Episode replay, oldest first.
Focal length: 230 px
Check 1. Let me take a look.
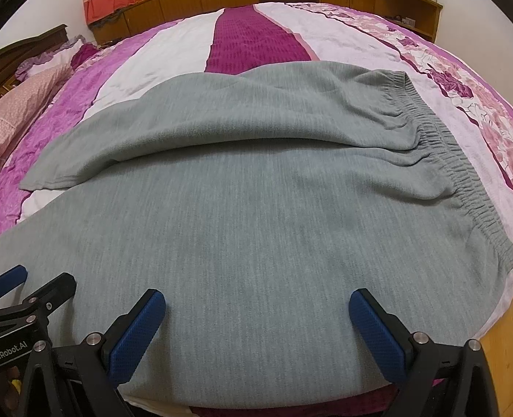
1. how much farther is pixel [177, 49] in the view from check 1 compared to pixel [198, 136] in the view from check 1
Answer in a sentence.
The offset in depth of pixel [177, 49] in the view from check 1 relative to pixel [198, 136] in the view from check 1 is 268 mm.
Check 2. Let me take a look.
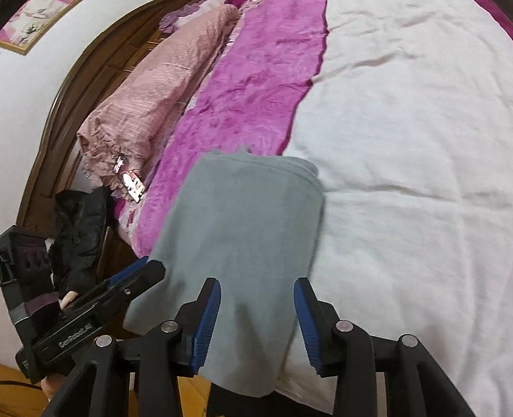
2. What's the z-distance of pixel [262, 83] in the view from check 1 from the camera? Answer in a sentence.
The distance from the camera to pixel [262, 83] in the view from check 1 is 204 mm.
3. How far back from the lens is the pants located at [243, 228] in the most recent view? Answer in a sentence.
The camera sees the pants located at [243, 228] in the most recent view at a depth of 168 mm.
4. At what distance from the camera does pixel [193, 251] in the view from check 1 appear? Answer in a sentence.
The camera is separated from pixel [193, 251] in the view from check 1 by 131 mm.
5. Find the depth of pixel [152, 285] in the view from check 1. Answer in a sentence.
The camera sees pixel [152, 285] in the view from check 1 at a depth of 121 mm.
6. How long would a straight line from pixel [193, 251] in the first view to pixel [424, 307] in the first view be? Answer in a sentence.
The direct distance between pixel [193, 251] in the first view and pixel [424, 307] in the first view works out to 147 mm.
